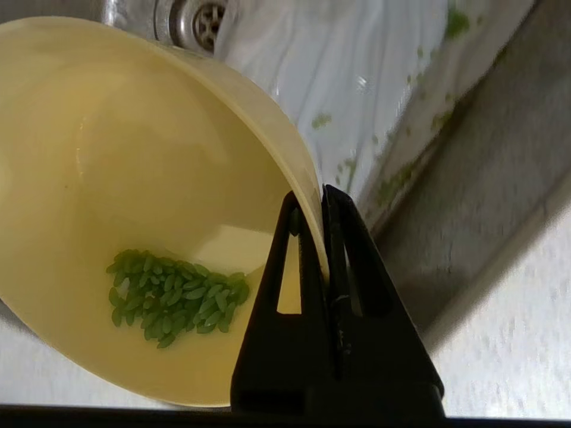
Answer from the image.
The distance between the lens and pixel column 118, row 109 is 0.161 m.
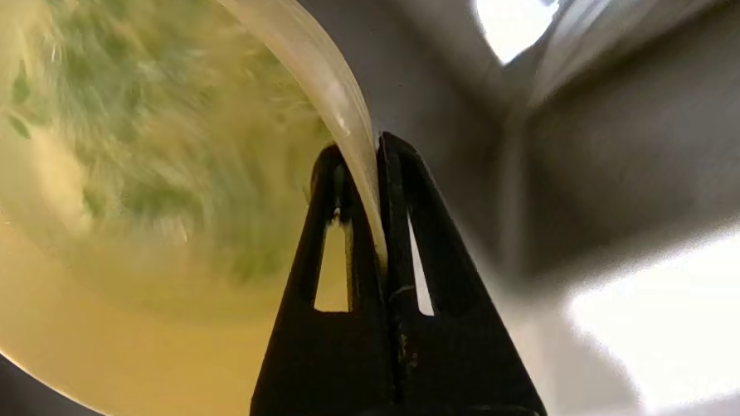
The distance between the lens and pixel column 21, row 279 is 0.164 m.
